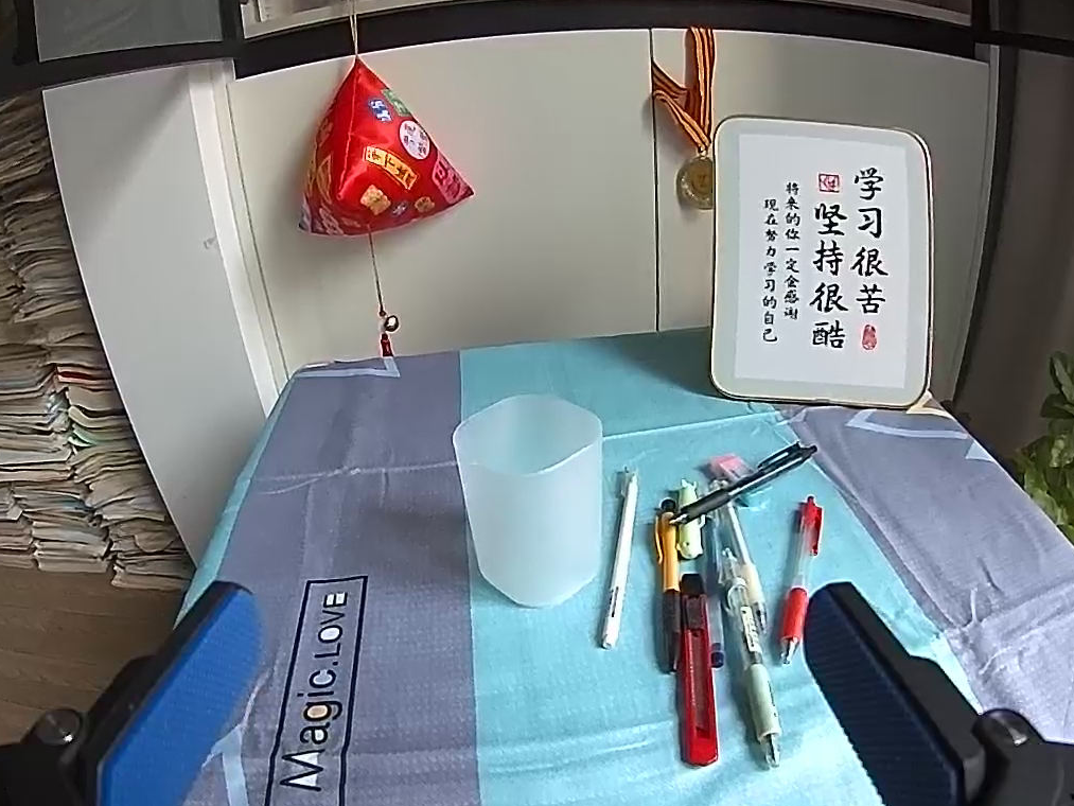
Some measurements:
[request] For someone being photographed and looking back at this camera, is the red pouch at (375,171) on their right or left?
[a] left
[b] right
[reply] [b] right
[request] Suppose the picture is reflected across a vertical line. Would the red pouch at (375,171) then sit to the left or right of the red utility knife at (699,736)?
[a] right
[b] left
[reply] [a] right
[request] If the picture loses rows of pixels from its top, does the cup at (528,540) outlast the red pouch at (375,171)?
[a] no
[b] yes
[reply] [b] yes
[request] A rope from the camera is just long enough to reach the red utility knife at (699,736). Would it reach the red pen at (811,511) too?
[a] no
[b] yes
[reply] [a] no
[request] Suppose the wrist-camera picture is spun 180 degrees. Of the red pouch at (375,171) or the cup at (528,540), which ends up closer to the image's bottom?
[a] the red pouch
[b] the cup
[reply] [a] the red pouch
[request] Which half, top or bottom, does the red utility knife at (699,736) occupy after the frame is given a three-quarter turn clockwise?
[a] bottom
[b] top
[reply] [b] top
